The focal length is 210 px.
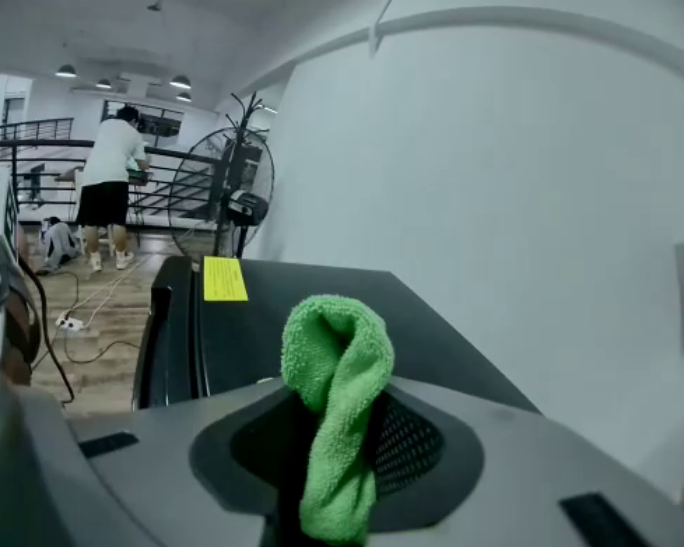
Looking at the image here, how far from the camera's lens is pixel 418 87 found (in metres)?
0.614

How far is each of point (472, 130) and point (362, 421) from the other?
74.6 cm

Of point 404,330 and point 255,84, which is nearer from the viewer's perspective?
point 404,330

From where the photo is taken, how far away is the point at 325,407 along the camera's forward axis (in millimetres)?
93

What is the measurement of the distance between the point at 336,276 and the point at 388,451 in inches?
9.88

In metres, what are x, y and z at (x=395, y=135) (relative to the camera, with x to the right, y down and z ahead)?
(0.199, -0.517, 0.704)

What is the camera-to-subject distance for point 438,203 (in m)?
0.600

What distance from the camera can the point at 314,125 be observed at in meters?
1.085

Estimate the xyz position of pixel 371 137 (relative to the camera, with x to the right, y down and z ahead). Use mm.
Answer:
(122, -557, 787)

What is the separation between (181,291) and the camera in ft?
0.550

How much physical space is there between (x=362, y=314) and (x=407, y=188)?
2.298 ft

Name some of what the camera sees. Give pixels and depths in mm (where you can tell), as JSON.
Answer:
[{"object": "cloth", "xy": [337, 399], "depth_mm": 85}, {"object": "person", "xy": [109, 188]}]

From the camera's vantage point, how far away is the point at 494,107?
445mm

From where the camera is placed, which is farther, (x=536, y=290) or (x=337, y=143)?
(x=337, y=143)

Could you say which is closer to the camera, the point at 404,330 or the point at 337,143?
the point at 404,330

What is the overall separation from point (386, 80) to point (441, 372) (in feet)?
3.481

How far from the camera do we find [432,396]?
0.244 feet

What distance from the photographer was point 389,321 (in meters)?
0.267
